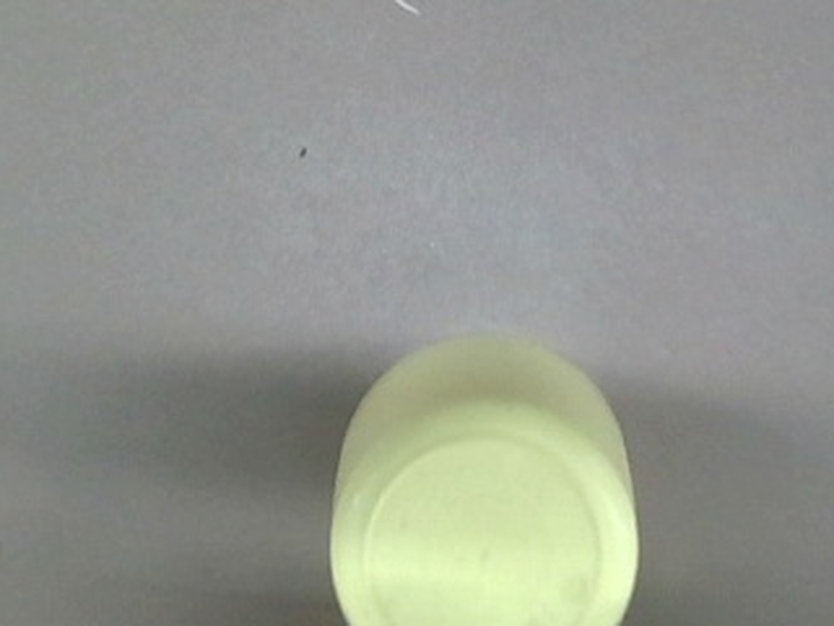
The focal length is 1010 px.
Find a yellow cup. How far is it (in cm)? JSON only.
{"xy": [481, 544], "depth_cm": 18.3}
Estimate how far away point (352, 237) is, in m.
0.27
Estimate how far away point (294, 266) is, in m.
0.27
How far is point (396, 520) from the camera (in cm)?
18.3
